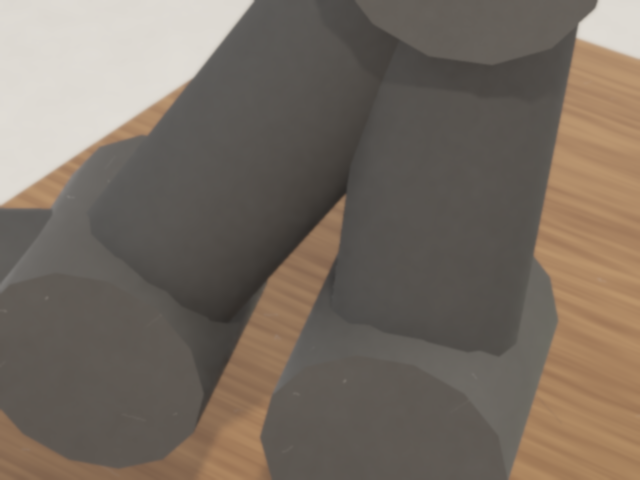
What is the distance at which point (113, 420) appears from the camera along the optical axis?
1000 millimetres

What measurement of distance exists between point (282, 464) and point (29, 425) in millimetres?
126

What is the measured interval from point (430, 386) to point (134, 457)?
16.0 centimetres

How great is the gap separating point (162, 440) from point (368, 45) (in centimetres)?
22.5

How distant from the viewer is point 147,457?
100.6 centimetres

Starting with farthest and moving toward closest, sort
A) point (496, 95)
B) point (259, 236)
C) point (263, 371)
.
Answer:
point (263, 371)
point (259, 236)
point (496, 95)

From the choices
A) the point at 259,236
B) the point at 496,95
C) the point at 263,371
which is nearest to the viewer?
the point at 496,95

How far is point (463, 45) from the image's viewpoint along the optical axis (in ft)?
2.701

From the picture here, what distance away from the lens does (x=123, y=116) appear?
9.840ft

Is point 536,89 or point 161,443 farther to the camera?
point 161,443

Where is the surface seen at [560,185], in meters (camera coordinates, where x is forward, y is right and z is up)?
(1.396, 0.143, 0.032)

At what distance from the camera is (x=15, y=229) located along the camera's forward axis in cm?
101.7

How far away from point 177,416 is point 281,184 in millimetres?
129

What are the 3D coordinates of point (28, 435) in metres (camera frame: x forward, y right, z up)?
(1.018, -0.126, -0.085)

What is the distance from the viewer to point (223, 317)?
3.261 feet

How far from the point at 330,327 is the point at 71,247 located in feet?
0.386

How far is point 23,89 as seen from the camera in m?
3.055

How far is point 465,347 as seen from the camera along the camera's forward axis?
3.040 feet

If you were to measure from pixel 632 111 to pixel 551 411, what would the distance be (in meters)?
0.307

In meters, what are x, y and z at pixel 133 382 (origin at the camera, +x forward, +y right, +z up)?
(0.985, -0.078, -0.060)

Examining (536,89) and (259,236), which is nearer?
(536,89)

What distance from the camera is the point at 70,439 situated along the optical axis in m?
1.013
